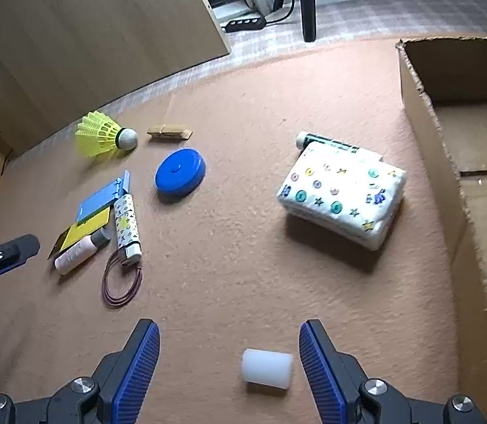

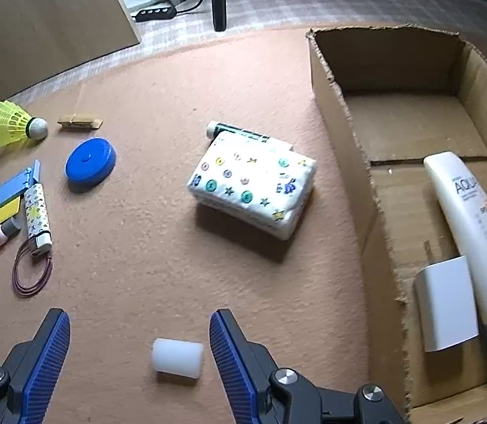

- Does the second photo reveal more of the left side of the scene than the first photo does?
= no
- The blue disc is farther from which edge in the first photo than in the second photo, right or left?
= left
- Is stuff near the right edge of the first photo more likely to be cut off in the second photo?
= no
